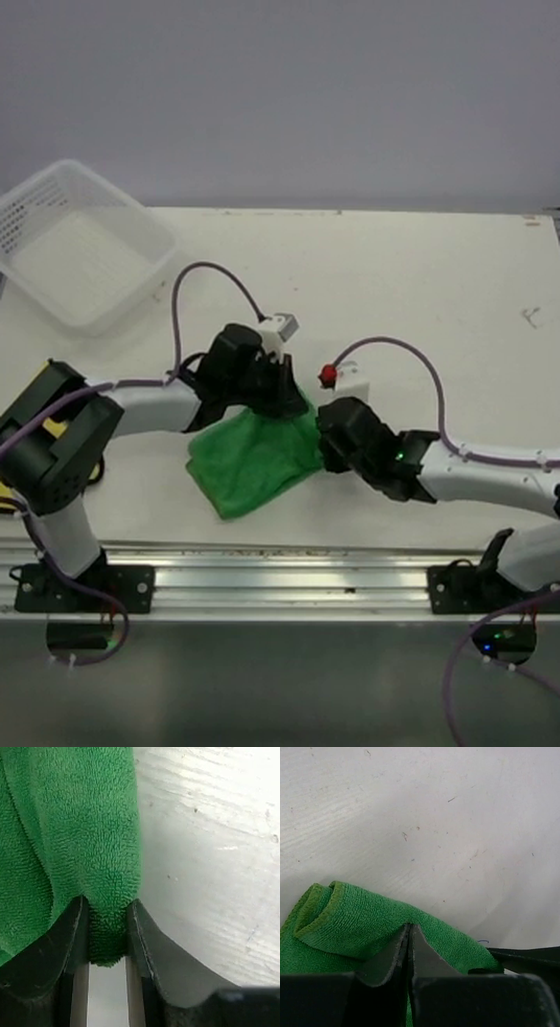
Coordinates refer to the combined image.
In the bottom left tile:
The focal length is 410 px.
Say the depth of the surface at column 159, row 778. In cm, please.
Roughly 17.2 cm.

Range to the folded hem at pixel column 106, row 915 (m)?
It's about 0.139 m away.

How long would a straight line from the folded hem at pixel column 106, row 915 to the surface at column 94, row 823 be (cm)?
3.2 cm

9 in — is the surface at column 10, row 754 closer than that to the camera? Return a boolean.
True

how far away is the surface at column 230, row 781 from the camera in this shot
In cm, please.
The camera is 17.1 cm from the surface at column 230, row 781.

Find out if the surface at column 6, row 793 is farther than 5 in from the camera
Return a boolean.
True

